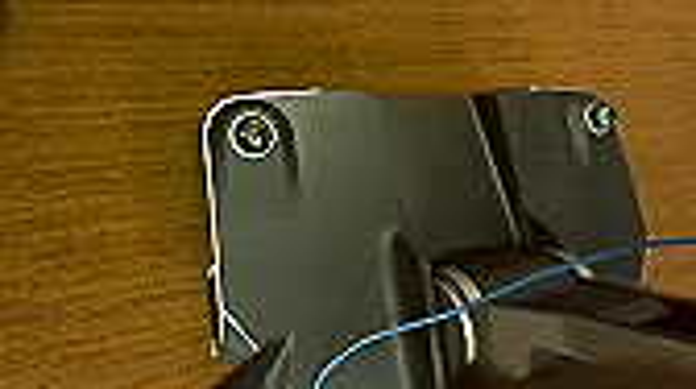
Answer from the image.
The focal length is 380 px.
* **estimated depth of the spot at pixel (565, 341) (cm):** 29
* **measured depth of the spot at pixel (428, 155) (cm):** 55
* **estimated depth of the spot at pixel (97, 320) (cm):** 64
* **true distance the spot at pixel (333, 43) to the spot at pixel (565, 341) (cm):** 60
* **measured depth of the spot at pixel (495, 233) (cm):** 54
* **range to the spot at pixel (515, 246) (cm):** 53
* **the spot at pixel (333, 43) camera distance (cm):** 70
